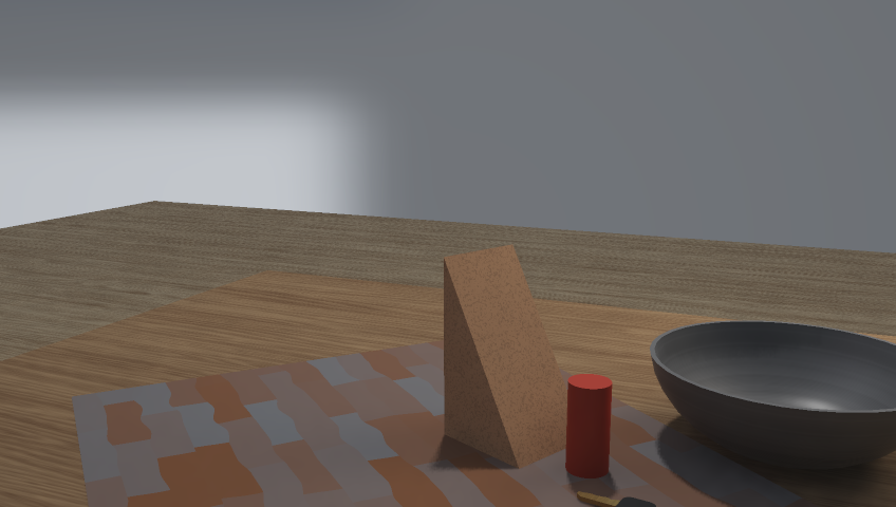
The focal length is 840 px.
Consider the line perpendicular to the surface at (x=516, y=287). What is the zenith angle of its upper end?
about 60 degrees
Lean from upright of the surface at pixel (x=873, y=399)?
about 44 degrees
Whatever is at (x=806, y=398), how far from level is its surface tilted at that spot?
about 35 degrees
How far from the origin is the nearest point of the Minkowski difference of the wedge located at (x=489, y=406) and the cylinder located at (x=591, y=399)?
about 1.3 cm
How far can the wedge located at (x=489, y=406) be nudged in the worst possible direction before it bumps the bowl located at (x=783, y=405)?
about 5.4 cm
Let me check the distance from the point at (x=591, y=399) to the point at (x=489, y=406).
about 6.4 cm
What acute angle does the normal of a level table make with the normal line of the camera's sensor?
about 78 degrees
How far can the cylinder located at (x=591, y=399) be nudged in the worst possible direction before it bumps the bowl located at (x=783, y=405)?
about 3.7 cm
